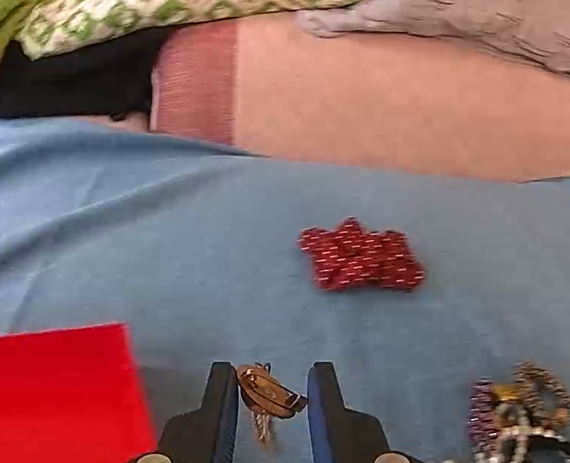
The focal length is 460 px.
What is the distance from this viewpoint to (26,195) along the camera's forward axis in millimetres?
393

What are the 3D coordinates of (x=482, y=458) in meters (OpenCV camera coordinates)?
(0.122, 0.137, 0.238)

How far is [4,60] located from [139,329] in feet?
1.551

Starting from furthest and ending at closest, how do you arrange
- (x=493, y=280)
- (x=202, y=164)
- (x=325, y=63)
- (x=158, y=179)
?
(x=325, y=63) > (x=202, y=164) > (x=158, y=179) > (x=493, y=280)

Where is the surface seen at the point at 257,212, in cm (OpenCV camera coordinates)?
(-2.6, -1.9, 44.5)

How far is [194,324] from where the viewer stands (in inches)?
11.96

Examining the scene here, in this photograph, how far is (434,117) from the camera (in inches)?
24.15

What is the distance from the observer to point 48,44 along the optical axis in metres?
0.506

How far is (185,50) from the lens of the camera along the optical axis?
555 mm

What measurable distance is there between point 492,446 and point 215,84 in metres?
0.500

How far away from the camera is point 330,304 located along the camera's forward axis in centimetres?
34.6

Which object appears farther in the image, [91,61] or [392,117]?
[392,117]

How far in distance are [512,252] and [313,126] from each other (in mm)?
294

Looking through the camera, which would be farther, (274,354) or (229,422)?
(274,354)

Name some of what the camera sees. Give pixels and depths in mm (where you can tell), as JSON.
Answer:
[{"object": "gold necklace", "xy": [267, 395]}, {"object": "red scrunchie", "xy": [362, 256], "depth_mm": 355}]

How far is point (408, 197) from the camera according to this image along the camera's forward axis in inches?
21.14

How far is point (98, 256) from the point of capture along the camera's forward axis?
34.4 centimetres

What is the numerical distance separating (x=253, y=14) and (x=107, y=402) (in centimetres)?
50.5
